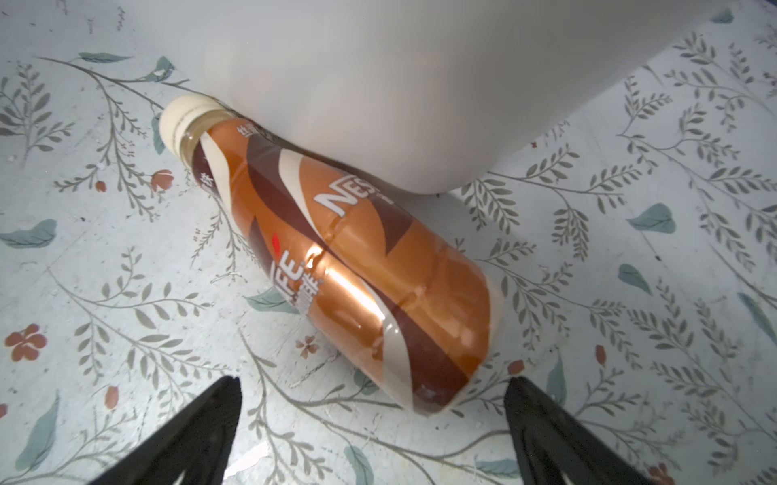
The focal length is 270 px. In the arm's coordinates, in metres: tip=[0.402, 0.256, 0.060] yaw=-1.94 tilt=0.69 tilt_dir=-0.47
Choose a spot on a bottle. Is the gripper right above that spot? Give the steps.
Bottle: pixel (403, 304)
Where the gripper would land: (370, 388)
Gap right in the image ≈ 0.008 m
Gap up in the image ≈ 0.028 m
Image right, in the arm's axes = (cos(yaw), sin(yaw)) = (cos(-1.94), sin(-1.94)) = (-0.361, -0.933)
Image up, in the arm's axes = (-sin(yaw), cos(yaw)) = (0.933, -0.361)
Move = gap right · image right + gap up · image up = 0.008 · (-0.361, -0.933) + 0.028 · (0.933, -0.361) = (0.023, -0.018) m
Target = tip + move = (0.402, 0.256) + (0.023, -0.018) = (0.425, 0.238) m
Distance to move = √(0.023² + (-0.018)²) = 0.029 m
Lined up (within 0.02 m)? 0.029 ≥ 0.02, so no
